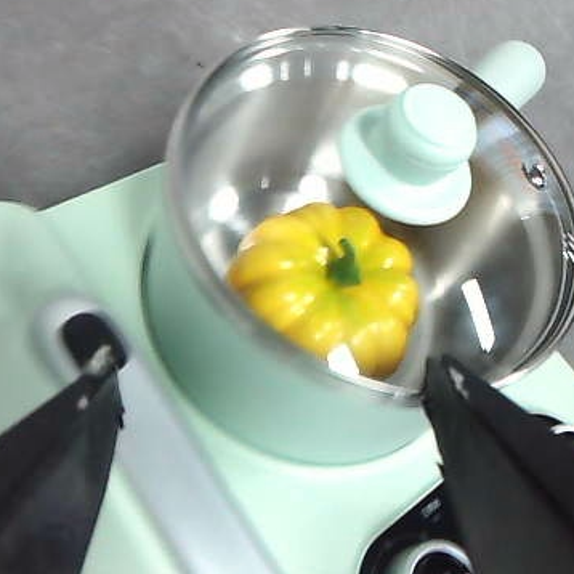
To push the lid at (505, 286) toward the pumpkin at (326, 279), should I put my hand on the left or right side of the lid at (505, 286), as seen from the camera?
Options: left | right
right
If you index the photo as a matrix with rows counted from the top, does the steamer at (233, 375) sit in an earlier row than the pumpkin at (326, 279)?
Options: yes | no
no
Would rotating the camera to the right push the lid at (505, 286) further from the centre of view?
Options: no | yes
no
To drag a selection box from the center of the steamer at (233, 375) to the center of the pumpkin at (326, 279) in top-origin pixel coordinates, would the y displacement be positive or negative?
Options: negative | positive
negative
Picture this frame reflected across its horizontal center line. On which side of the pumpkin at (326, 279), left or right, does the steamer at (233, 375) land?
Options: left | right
left
